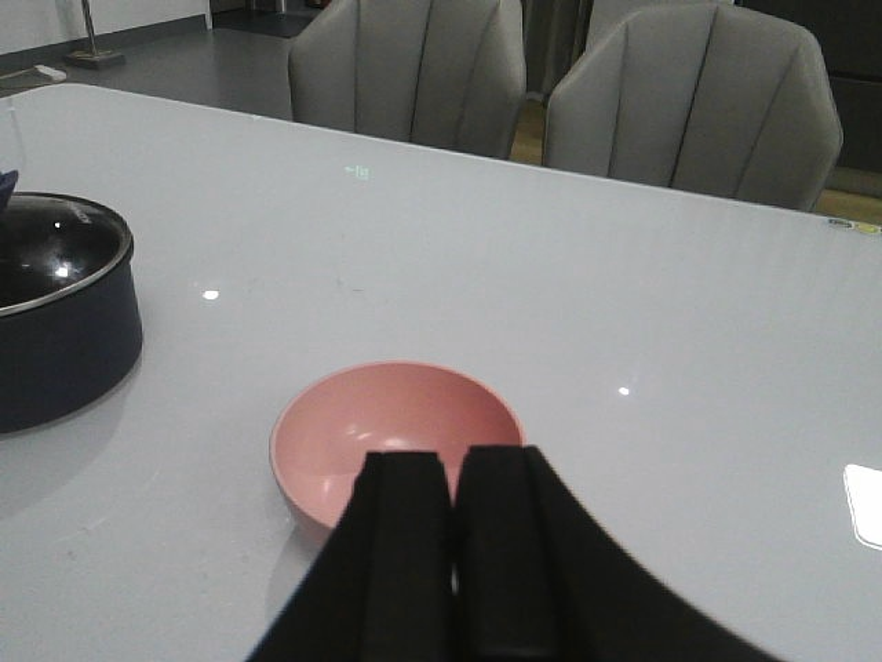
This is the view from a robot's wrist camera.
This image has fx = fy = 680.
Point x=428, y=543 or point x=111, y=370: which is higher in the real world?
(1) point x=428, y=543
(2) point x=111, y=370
1
